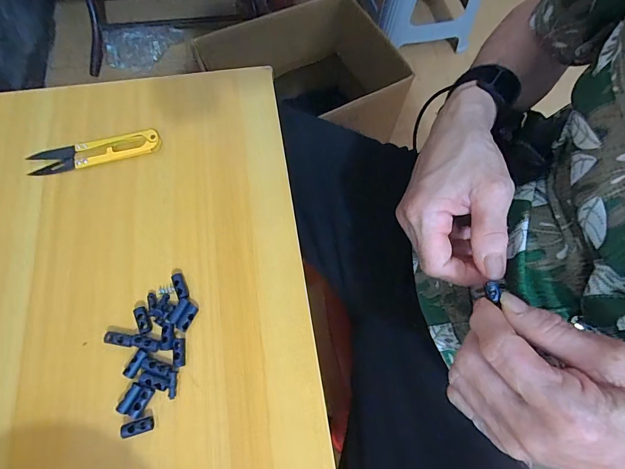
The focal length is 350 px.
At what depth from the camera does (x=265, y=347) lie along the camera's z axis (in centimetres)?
23.9

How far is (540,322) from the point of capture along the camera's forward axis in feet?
0.629

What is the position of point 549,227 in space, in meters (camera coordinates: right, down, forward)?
(0.178, -0.006, 0.261)

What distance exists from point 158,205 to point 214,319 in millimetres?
107

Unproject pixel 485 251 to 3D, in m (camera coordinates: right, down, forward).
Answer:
(0.115, 0.011, 0.232)

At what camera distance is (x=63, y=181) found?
0.286 meters

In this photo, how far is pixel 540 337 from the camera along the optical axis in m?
0.190

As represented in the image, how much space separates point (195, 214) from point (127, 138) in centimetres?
9.2

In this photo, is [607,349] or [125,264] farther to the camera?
[125,264]

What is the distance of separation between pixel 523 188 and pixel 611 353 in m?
0.152

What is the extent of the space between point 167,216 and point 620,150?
30.2 centimetres

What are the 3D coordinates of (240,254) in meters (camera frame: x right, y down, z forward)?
(-0.055, 0.015, 0.268)

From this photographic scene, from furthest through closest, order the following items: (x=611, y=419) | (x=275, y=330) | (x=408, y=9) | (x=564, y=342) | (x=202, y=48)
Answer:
(x=408, y=9) → (x=202, y=48) → (x=275, y=330) → (x=564, y=342) → (x=611, y=419)

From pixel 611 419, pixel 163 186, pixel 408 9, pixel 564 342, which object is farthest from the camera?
pixel 408 9

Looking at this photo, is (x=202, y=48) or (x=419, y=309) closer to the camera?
(x=419, y=309)

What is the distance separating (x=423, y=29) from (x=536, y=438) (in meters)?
1.069

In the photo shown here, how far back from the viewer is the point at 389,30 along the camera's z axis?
37.31 inches

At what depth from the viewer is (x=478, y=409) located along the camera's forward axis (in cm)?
19.7

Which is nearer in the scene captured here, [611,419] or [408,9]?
[611,419]

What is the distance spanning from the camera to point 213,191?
0.954 ft

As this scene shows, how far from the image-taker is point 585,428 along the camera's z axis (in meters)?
0.150

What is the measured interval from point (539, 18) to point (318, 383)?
1.102 feet

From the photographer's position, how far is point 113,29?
94.4 centimetres
